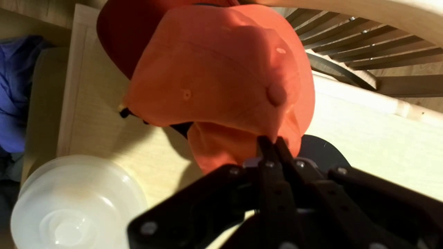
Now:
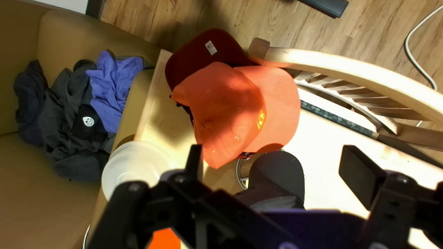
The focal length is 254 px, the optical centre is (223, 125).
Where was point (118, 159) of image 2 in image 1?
[37, 192]
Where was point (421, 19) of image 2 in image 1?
out of view
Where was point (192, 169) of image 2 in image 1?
on the gripper
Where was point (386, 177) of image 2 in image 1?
on the gripper
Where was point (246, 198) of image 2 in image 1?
hidden
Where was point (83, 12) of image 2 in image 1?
out of view
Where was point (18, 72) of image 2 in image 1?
out of view
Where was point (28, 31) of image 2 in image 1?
out of view
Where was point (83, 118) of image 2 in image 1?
out of view
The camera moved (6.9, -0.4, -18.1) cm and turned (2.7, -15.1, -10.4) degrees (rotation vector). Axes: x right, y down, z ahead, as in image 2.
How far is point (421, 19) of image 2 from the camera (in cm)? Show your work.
Match in image 1: out of view, so can't triangulate
Depth by eye ≈ 112.4 cm
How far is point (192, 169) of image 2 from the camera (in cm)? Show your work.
Match in image 1: it moves with the camera, so can't triangulate
Depth by eye ≈ 12.6 cm
